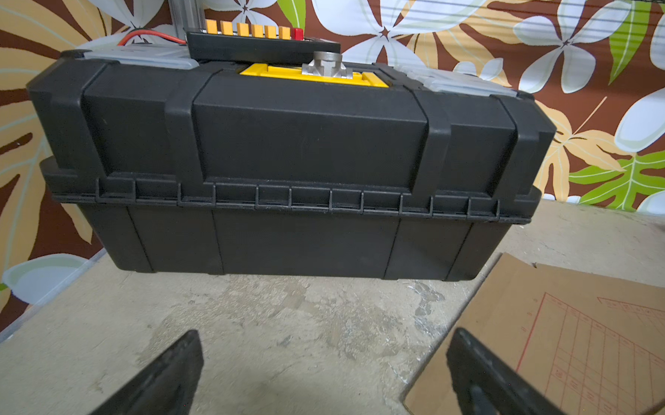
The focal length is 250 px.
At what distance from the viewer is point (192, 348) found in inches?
3.48

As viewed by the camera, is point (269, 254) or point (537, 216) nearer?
point (269, 254)

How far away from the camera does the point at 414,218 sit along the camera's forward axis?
0.704 ft

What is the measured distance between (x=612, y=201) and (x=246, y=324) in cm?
69.4

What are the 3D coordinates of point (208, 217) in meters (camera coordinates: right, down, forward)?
(-0.104, 0.008, 0.210)

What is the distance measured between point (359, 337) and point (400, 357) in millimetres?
36

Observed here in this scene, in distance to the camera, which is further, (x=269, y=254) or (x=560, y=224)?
(x=560, y=224)

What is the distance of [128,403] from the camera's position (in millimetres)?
63

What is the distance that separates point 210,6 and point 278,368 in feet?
1.644

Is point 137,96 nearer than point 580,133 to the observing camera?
Yes

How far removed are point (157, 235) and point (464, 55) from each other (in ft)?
1.582

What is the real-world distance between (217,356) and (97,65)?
0.725 feet

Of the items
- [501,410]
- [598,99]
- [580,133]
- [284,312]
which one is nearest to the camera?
[501,410]

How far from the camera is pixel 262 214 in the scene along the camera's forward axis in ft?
0.692

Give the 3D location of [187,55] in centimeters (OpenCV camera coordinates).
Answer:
(-12.5, -12.3, 21.1)

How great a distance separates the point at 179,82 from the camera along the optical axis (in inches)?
6.73

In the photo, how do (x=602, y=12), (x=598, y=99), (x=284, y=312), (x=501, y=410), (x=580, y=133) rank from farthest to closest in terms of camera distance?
(x=580, y=133) > (x=598, y=99) > (x=602, y=12) > (x=284, y=312) > (x=501, y=410)

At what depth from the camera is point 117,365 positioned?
192mm

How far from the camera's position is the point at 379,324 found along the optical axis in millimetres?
238

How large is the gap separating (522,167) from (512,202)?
30 millimetres

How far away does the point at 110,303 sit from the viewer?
228mm

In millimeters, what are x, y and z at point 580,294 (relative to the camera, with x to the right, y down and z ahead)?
(278, 91, 288)

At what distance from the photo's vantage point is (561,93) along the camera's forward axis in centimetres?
41.6
